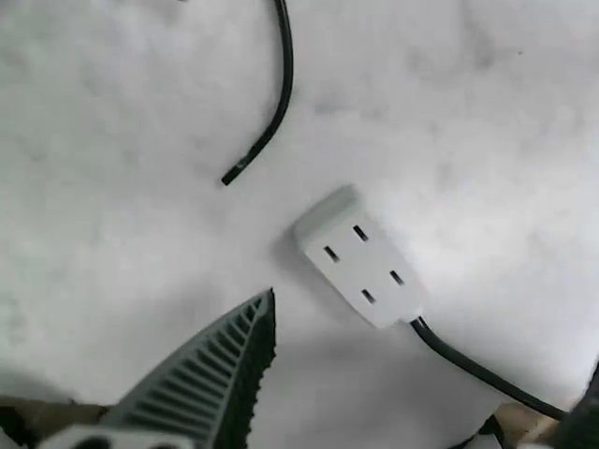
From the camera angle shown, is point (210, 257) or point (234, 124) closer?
point (234, 124)

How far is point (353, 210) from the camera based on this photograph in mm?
155

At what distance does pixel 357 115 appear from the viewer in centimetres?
14.1

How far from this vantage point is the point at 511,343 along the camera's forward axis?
0.180m

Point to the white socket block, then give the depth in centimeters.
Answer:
(360, 257), 16.2 centimeters

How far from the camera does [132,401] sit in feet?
0.276

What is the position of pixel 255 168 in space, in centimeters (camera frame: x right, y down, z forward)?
(-1.3, -1.8, 14.8)

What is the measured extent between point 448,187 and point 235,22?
9.0 cm

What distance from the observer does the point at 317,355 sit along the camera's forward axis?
183 millimetres

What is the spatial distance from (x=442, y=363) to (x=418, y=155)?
9.4 cm

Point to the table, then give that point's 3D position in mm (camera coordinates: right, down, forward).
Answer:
(487,112), at (64, -35, 141)

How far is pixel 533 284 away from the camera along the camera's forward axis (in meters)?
0.168

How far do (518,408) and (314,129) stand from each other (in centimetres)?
15.2

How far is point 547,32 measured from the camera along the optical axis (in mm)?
131

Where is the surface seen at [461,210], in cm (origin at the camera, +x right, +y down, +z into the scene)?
(6.2, -0.3, 15.5)

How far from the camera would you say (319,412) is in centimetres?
19.7

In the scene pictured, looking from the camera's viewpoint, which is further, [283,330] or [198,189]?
[283,330]

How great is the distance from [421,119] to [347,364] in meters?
0.107

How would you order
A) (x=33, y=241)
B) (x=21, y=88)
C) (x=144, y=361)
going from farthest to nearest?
(x=144, y=361)
(x=33, y=241)
(x=21, y=88)
